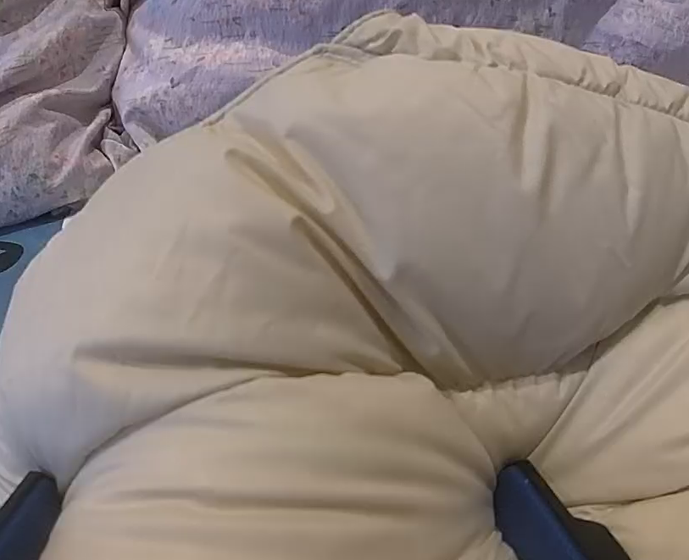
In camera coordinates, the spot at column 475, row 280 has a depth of 10 cm.
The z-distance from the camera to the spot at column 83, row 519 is 8 cm.
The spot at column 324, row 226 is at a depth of 10 cm.
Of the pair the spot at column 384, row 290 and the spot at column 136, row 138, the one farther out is the spot at column 136, row 138.
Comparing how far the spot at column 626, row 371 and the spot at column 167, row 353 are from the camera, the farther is the spot at column 626, row 371.
